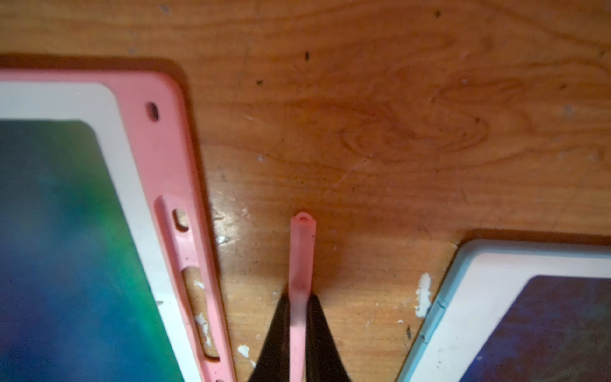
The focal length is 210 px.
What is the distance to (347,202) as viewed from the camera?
0.244 feet

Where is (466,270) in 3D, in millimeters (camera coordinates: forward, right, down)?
(83, 64, 30)

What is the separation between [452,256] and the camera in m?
0.085

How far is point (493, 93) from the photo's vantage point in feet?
0.200

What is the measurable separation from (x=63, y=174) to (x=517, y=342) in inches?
7.61

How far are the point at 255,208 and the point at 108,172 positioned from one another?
46 mm

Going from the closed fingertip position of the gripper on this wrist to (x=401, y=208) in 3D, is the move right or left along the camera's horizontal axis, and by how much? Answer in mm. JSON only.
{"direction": "right", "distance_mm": 35}

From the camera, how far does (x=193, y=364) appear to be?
0.108 metres

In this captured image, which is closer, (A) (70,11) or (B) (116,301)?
(A) (70,11)

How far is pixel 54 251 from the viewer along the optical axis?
78 mm

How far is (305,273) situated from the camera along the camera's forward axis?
0.085 metres

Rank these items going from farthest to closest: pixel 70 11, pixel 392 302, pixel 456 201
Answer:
pixel 392 302 > pixel 456 201 > pixel 70 11

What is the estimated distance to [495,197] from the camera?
2.93 inches

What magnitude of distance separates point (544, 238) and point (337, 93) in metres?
0.097

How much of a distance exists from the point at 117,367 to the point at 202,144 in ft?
0.398

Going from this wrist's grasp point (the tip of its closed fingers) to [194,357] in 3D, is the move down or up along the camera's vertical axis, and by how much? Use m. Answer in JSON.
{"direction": "down", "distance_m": 0.026}

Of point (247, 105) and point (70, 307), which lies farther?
point (70, 307)

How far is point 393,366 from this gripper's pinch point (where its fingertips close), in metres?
0.066

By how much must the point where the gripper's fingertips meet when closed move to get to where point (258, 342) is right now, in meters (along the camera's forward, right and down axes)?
(0.010, -0.021, 0.020)

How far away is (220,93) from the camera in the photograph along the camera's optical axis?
0.060m

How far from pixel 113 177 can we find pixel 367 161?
80mm

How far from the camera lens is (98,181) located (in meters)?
0.068

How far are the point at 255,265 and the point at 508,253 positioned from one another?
95 millimetres

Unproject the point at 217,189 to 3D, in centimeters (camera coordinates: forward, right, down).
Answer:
(7.2, -2.8, 0.1)

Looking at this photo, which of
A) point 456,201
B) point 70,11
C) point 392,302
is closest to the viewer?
point 70,11

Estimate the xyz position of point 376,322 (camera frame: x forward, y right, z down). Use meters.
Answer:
(0.100, 0.036, 0.059)
